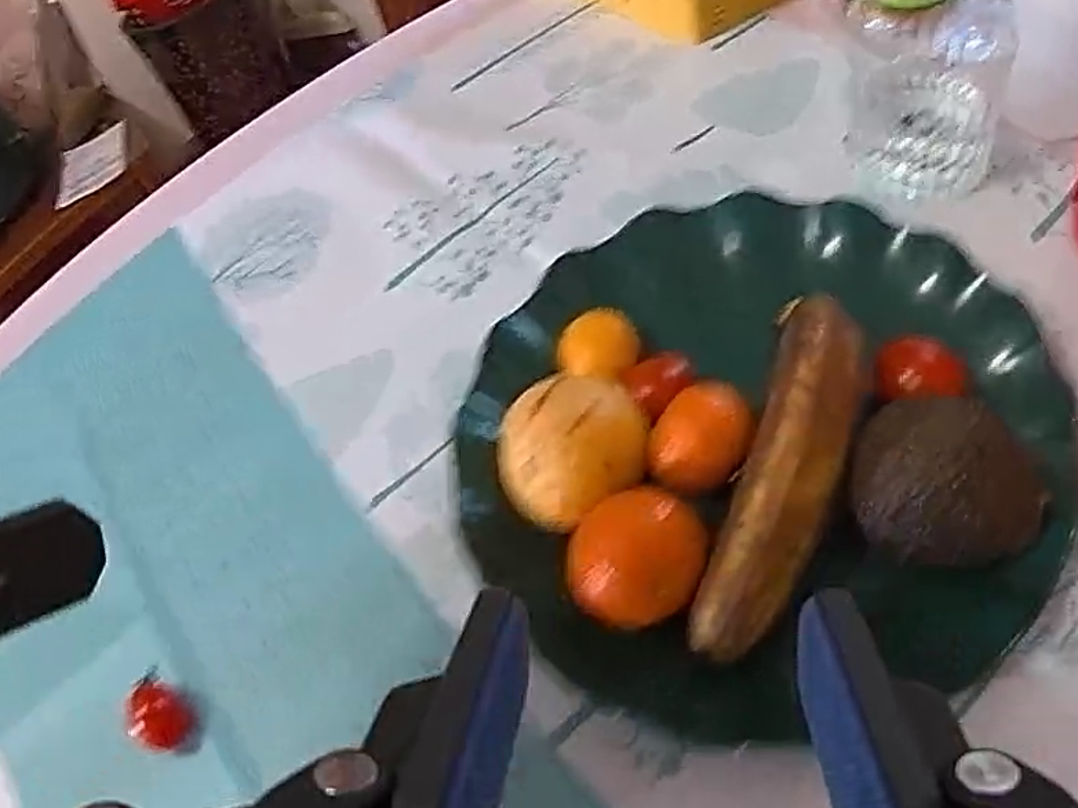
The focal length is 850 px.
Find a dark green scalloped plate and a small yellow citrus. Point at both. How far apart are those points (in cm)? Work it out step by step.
Dark green scalloped plate: pixel (964, 272), depth ~ 34.3 cm
Small yellow citrus: pixel (601, 344), depth ~ 33.4 cm
Gap across the image ~ 15.6 cm
Depth gap = 34.3 - 33.4 = 0.9 cm
Total distance = sqrt(gap across the image**2 + depth gap**2) = sqrt(15.6**2 + 0.9**2) = 15.6 cm
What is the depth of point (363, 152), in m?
0.477
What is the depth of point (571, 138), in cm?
45.8
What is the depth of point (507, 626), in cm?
11.1
